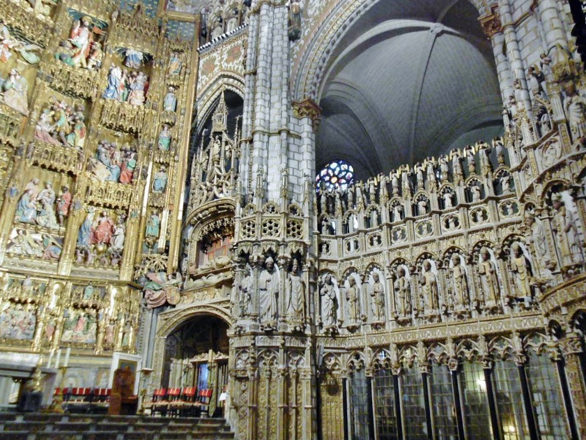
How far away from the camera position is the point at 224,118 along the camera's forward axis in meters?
18.0

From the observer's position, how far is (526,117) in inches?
376

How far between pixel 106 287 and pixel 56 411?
669 cm

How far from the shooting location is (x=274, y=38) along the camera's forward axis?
52.6ft

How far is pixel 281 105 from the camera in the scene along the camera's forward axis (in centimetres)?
1501

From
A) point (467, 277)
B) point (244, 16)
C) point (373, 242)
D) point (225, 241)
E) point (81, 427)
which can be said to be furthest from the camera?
point (244, 16)

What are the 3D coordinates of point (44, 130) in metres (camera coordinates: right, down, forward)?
(-8.45, -3.05, 16.29)

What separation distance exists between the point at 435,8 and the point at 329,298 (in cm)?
1058

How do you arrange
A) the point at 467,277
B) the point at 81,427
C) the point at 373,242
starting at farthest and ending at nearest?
the point at 373,242 > the point at 467,277 > the point at 81,427

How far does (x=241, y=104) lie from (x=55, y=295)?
10246mm

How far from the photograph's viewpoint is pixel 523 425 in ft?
32.6

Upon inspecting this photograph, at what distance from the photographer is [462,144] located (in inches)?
839

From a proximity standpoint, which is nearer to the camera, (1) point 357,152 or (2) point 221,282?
(2) point 221,282

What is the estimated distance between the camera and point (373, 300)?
42.4 ft

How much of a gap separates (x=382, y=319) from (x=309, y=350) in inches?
81.9

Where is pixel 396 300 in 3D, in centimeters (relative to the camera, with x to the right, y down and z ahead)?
(270, 210, 1247)

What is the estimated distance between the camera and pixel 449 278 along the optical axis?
11808mm

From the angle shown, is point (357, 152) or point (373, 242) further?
point (357, 152)

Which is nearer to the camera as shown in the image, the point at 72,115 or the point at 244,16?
the point at 72,115

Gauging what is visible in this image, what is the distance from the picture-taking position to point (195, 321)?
52.4 ft

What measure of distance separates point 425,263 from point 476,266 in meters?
1.30

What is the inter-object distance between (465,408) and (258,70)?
1133 cm

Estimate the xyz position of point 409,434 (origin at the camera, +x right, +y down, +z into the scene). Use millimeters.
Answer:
(2751, 5059, 11346)
